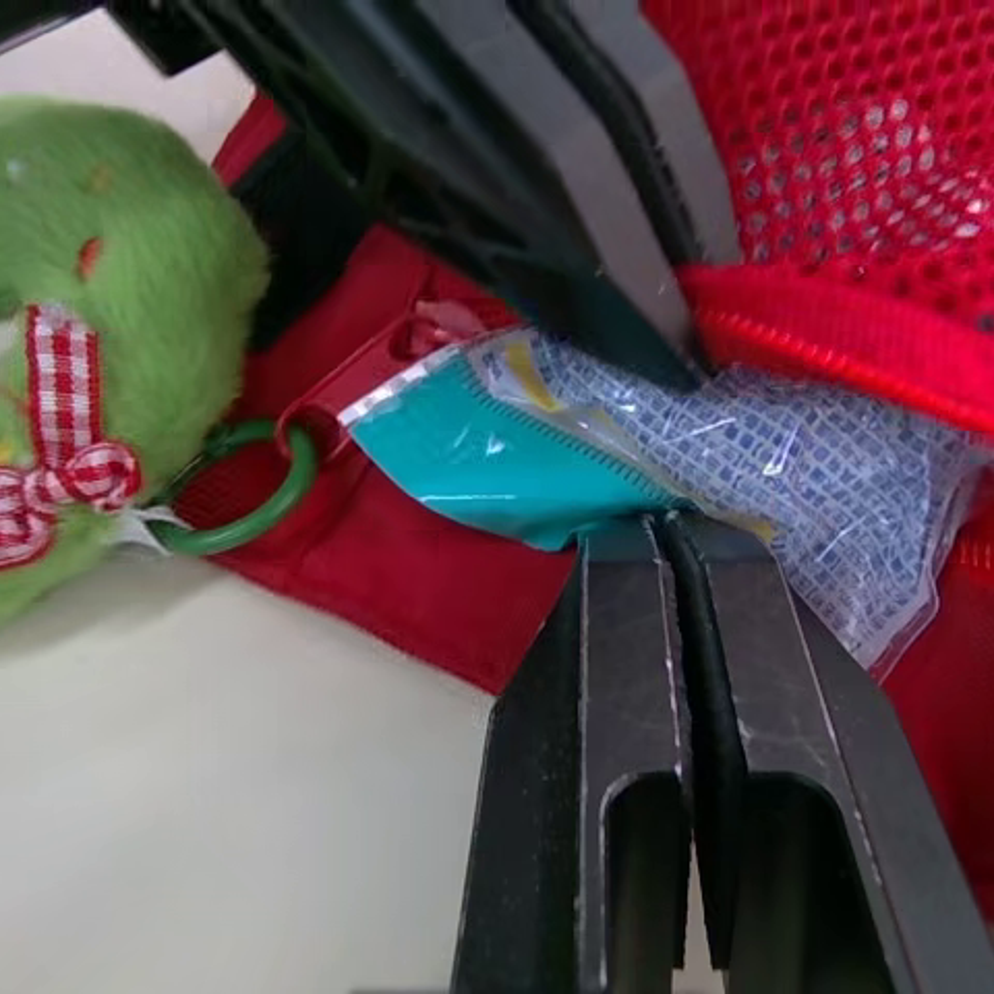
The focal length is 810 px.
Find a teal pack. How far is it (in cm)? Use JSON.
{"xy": [473, 456], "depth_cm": 9.7}
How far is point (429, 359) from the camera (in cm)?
10.1
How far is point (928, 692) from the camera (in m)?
0.10
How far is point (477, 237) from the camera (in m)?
0.08
